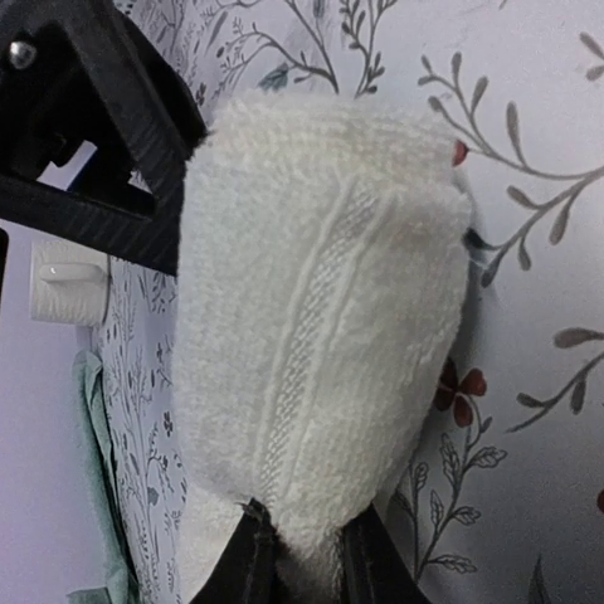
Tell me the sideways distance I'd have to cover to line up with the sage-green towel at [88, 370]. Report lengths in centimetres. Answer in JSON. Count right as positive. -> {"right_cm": -26.2}
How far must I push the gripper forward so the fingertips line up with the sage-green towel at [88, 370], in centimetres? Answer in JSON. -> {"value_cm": 31.1}
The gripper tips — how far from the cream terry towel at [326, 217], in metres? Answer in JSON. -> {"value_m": 0.072}
